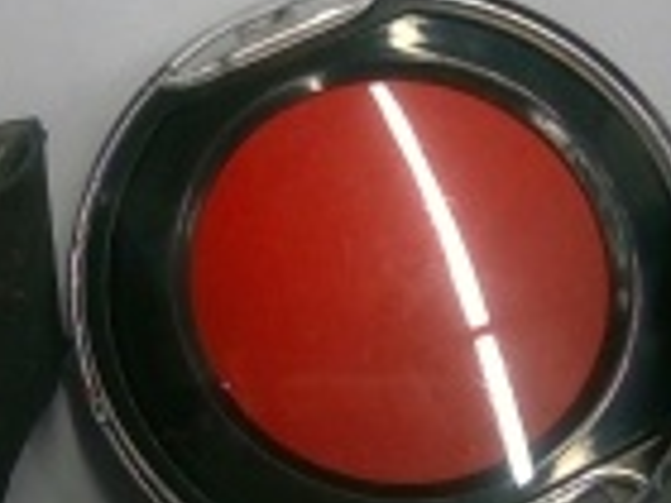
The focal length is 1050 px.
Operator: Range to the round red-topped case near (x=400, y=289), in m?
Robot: 0.090m.
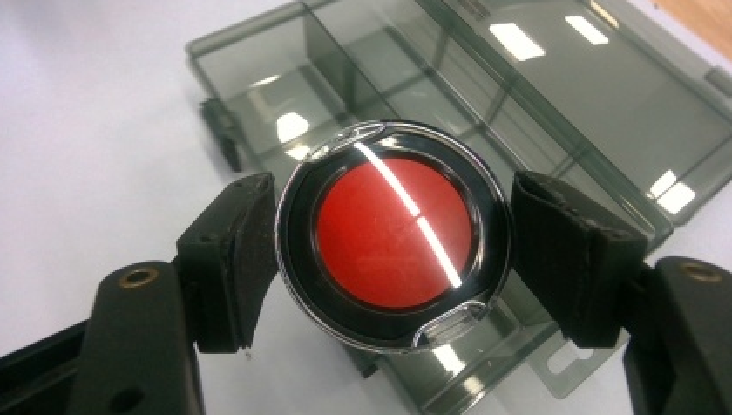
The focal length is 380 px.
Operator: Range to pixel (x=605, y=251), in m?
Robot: 0.066m.
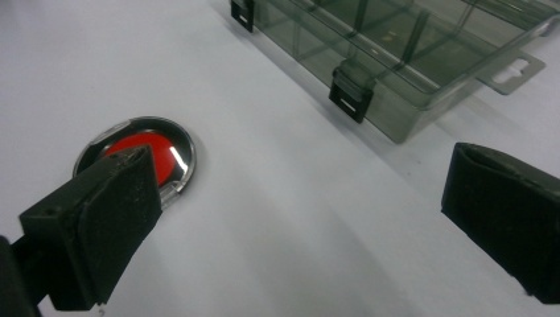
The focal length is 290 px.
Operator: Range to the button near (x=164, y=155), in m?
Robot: 0.155m.
